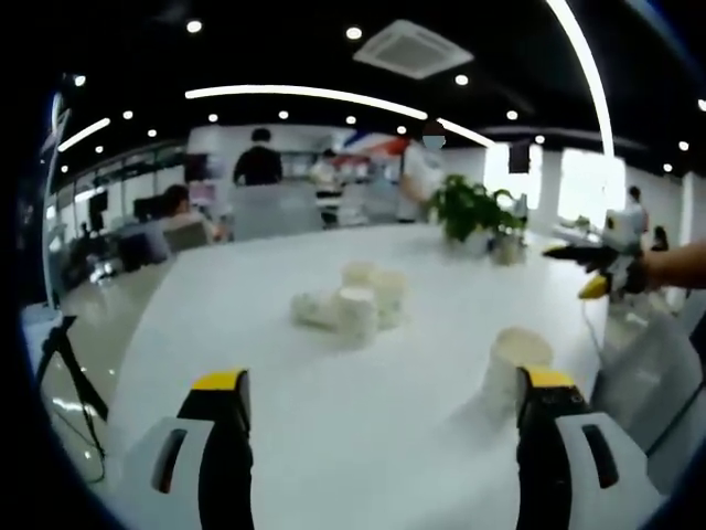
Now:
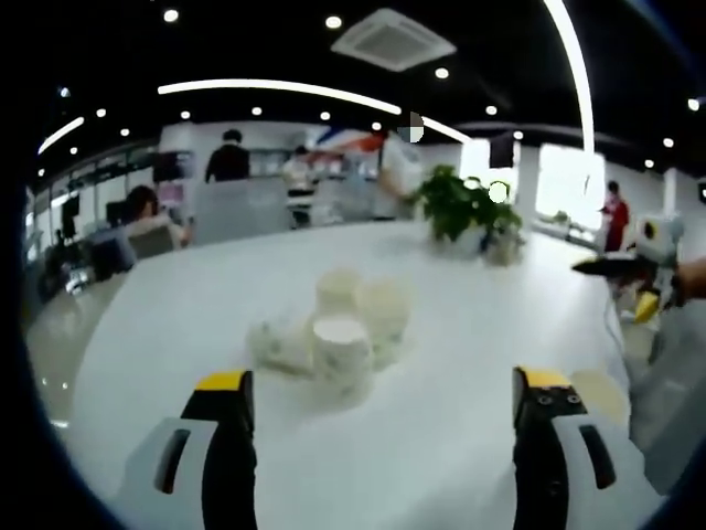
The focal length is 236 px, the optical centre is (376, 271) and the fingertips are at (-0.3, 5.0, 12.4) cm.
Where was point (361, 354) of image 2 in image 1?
[370, 309]
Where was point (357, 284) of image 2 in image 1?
[372, 269]
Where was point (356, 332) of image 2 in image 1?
[367, 295]
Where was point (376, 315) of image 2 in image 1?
[383, 287]
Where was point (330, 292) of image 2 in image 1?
[352, 273]
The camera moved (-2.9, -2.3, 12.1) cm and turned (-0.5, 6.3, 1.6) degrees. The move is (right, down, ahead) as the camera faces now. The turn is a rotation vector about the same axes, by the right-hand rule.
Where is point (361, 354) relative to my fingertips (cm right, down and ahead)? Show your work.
In image 1: (370, 309)
Lens distortion: too large to triangulate
Depth ≈ 20.2 cm
Right of the camera ≈ -1.3 cm
Down from the camera ≈ 7.4 cm
Offset = (right, down, depth) − fingertips = (-1.3, 7.4, 20.2) − (-0.3, 5.0, 12.4) = (-1.0, 2.4, 7.8) cm
Between the fingers? no
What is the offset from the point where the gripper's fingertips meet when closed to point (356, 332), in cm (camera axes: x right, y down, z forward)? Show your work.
In image 1: (367, 295)
Lens distortion: small
Without the rotation = (367, 295) rotated by (0.5, -6.3, -1.6) degrees = (341, 294)
Parallax in y = 294 − 332 = -38 px
Pixels from centre = 294 − 271 = 23 px
Depth = (focal length × move down − pixels from centre × move ahead) ÷ parallax = (236 × (-2.3) − 23 × 12.1) ÷ (-38) = (-542.8 − 278.3) ÷ (-38) = -821.1 ÷ (-38) = 21.6 cm
Right of the camera = (x − centre x) × depth ÷ focal length = (356 − 376) × 21.6 ÷ 236 = -1.8 cm
Down from the camera = (y − centre y) × depth ÷ focal length = (332 − 271) × 21.6 ÷ 236 = 5.6 cm
Offset = (right, down, depth) − fingertips = (-1.8, 5.6, 21.6) − (-0.3, 5.0, 12.4) = (-1.5, 0.6, 9.2) cm
Between the fingers? no
